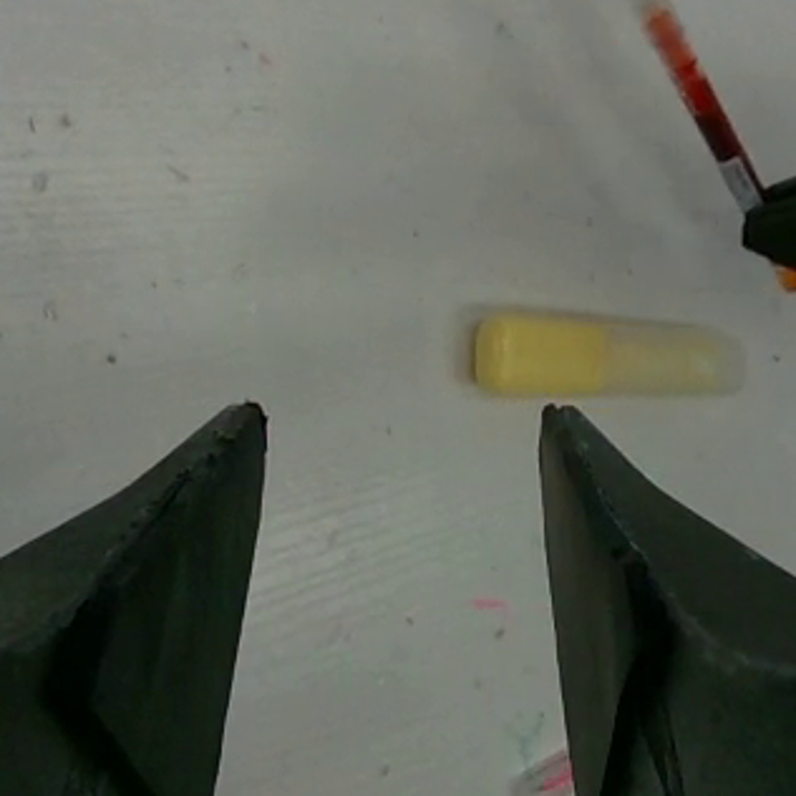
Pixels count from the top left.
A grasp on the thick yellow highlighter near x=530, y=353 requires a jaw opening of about 0.9 inches.
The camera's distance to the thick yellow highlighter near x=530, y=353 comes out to 11.4 inches.
